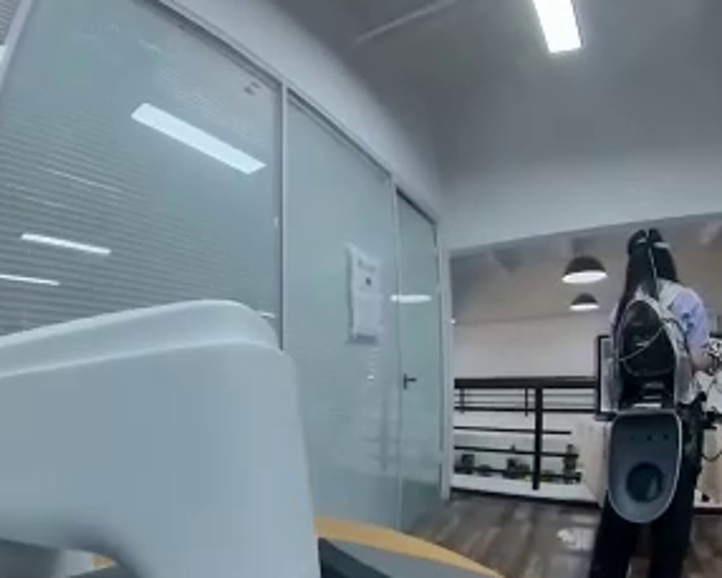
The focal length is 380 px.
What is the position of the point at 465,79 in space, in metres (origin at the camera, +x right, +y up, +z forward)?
(0.954, 1.826, 3.257)

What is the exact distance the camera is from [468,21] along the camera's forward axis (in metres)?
2.668

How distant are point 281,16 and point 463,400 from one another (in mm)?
3640

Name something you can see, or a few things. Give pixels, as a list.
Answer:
- white handle [198, 511]

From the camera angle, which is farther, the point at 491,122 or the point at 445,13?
the point at 491,122

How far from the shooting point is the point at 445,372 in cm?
308.6

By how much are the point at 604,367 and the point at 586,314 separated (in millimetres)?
3324

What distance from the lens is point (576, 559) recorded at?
174.7 cm

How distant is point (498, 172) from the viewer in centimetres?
336.0

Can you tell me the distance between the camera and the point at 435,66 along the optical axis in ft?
10.173

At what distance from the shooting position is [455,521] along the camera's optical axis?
2426 mm

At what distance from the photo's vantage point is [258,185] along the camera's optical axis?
1449 mm

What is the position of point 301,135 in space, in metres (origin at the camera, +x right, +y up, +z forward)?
(-0.259, 0.733, 1.765)

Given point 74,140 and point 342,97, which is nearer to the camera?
point 74,140

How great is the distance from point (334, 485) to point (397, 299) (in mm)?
1216

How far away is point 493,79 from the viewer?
325.2 cm

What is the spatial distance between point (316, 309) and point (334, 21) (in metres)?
1.921

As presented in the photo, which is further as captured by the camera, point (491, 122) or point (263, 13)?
point (491, 122)
